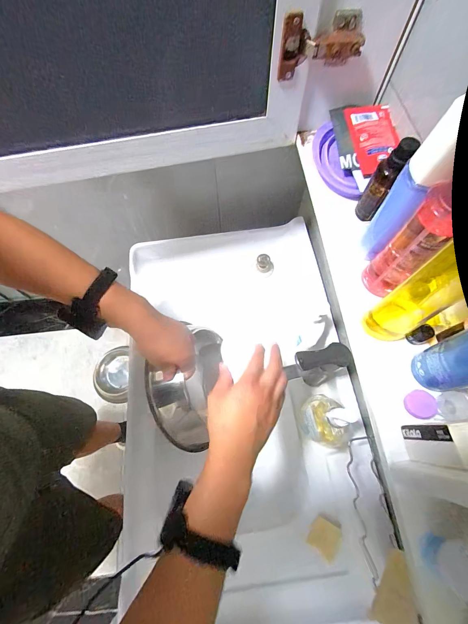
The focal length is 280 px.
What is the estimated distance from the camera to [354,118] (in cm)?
36.3

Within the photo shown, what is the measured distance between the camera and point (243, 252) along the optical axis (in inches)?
29.58

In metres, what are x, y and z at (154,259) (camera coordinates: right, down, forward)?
(-0.214, -0.141, 0.753)

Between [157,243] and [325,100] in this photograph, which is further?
[157,243]

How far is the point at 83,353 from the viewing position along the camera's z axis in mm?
1382

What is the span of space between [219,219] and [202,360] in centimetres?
40.9

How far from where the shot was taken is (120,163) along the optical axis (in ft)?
1.286

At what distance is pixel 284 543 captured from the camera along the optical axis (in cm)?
51.3

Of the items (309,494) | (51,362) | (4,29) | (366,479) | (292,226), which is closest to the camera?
(4,29)

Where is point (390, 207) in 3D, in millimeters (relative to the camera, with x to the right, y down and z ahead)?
(152, -101, 270)

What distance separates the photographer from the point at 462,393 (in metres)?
0.269

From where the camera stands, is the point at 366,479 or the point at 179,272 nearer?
the point at 366,479

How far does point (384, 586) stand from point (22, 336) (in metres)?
1.722

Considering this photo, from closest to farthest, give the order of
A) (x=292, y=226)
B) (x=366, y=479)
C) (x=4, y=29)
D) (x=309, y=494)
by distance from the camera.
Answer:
1. (x=4, y=29)
2. (x=366, y=479)
3. (x=309, y=494)
4. (x=292, y=226)

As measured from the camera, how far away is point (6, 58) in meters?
0.269

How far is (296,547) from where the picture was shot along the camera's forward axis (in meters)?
0.510

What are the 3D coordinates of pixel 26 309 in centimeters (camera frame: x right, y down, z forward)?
(-110.1, -1.2, 147.9)

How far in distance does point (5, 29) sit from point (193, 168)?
17.08 inches

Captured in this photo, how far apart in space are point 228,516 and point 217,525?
1.5 centimetres

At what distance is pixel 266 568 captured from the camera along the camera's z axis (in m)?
0.495

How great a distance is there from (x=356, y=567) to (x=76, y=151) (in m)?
0.798

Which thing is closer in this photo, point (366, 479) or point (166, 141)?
point (166, 141)

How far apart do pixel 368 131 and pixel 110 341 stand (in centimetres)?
137.5
